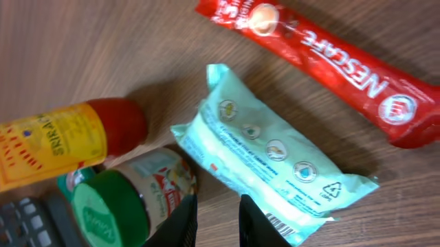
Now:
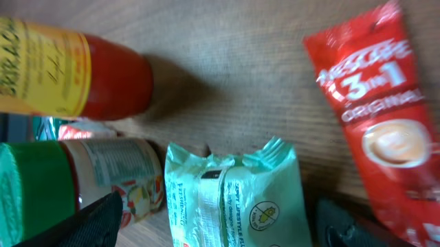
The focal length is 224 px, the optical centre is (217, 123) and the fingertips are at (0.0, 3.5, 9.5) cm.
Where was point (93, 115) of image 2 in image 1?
[116, 149]
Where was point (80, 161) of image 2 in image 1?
[125, 170]
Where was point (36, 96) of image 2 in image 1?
[75, 147]
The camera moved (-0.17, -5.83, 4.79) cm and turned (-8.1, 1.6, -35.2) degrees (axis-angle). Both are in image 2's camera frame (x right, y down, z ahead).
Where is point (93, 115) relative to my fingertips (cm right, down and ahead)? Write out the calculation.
In image 1: (116, 149)
Lens distortion: small
Corrected for the turn = (116, 149) rotated by (8.1, -1.6, 35.2) degrees = (121, 53)
Disparity in y = 53 - 115 = -62 px
Pixels from centre = 53 - 123 = -70 px
Depth = (focal length · move down - pixels from centre · move ahead) / disparity = (224 · (-5.83) - (-70) · 4.79) / (-62) = (-1305.92 - (-335.3)) / (-62) = -970.62 / (-62) = 15.7 cm
Right of the camera = (x - centre x) · depth / focal length = (93 - 217) · 15.7 / 224 = -8.7 cm
Down from the camera = (y - centre y) · depth / focal length = (115 - 123) · 15.7 / 224 = -0.6 cm
Offset = (right, down, depth) - fingertips = (-8.7, -0.6, 15.7) - (0.0, 3.5, 9.5) = (-8.7, -4.1, 6.2) cm
Between the fingers? no
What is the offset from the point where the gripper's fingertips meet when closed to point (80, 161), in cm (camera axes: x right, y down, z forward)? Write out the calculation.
In image 1: (125, 170)
Lens distortion: small
Corrected for the turn = (125, 170) rotated by (8.1, -1.6, 35.2) degrees = (117, 76)
Disparity in y = 76 - 161 = -85 px
Pixels from centre = 76 - 123 = -47 px
Depth = (focal length · move down - pixels from centre · move ahead) / disparity = (224 · (-5.83) - (-47) · 4.79) / (-85) = (-1305.92 - (-225.13)) / (-85) = -1080.79 / (-85) = 12.7 cm
Right of the camera = (x - centre x) · depth / focal length = (80 - 217) · 12.7 / 224 = -7.8 cm
Down from the camera = (y - centre y) · depth / focal length = (161 - 123) · 12.7 / 224 = 2.2 cm
Offset = (right, down, depth) - fingertips = (-7.8, 2.2, 12.7) - (0.0, 3.5, 9.5) = (-7.8, -1.3, 3.2) cm
Between the fingers? no
